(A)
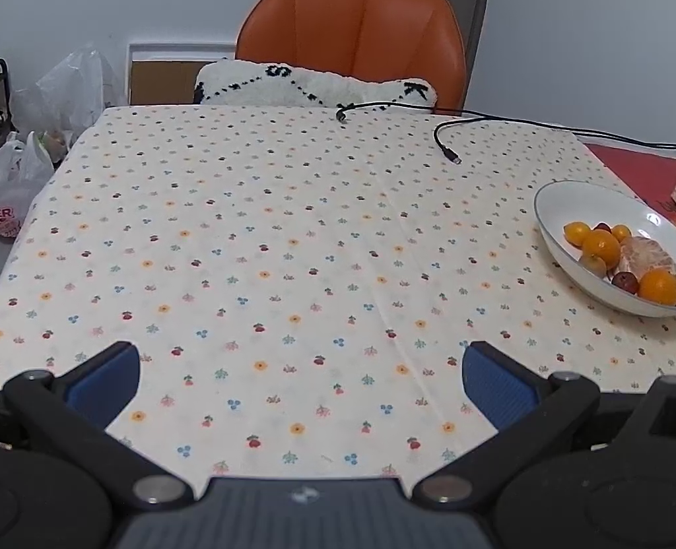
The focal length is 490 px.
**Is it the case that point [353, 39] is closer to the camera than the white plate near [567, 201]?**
Nope.

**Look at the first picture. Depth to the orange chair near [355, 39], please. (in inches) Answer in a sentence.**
It's about 38.2 inches away.

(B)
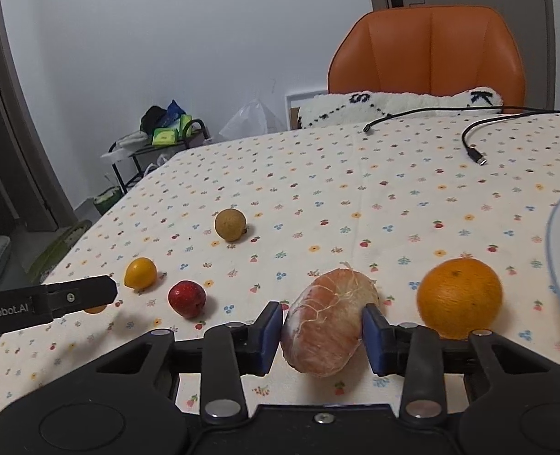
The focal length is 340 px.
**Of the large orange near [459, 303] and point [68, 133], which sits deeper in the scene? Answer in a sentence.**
It's point [68, 133].

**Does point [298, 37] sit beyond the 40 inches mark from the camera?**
Yep.

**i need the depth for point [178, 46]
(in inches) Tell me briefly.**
64.4 inches or so.

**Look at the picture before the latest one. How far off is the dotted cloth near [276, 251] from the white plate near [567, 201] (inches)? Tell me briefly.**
approx 12.2 inches

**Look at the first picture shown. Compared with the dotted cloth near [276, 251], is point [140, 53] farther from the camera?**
Yep.

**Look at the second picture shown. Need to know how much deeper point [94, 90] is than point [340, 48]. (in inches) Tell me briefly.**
45.4 inches.

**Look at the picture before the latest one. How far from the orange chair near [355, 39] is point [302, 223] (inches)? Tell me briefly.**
Roughly 28.3 inches.

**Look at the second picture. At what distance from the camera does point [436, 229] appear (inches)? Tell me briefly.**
Around 8.9 inches.

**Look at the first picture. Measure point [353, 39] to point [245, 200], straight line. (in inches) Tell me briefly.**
27.4 inches

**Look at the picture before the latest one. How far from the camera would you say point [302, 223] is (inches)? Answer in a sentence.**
The camera is 16.6 inches from point [302, 223].

